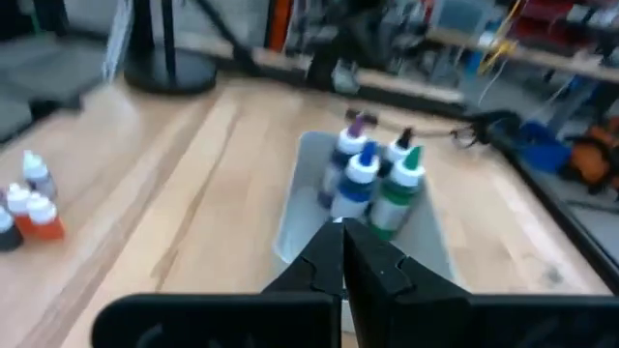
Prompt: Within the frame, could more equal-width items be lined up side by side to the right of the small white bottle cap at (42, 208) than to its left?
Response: Yes

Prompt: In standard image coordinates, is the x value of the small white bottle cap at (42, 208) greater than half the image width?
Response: No

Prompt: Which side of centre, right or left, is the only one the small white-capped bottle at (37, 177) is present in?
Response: Left

